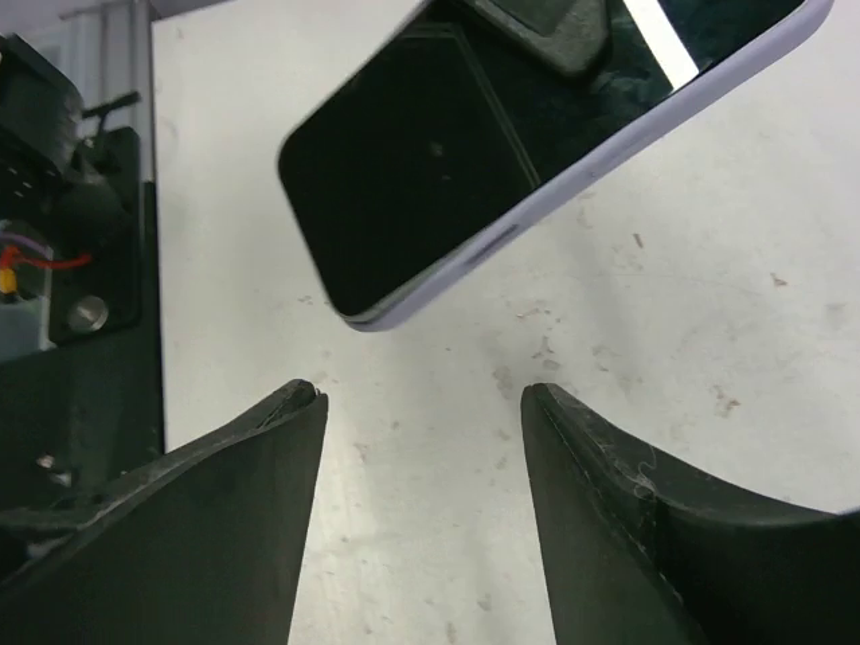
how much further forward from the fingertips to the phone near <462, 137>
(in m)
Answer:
Roughly 0.055 metres ahead of the tips.
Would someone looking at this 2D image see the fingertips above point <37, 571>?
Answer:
Yes.
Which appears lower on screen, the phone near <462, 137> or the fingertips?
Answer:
In the photo, the fingertips appear lower than the phone near <462, 137>.
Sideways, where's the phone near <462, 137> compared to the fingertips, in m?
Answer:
I'd say 0.011 metres right.
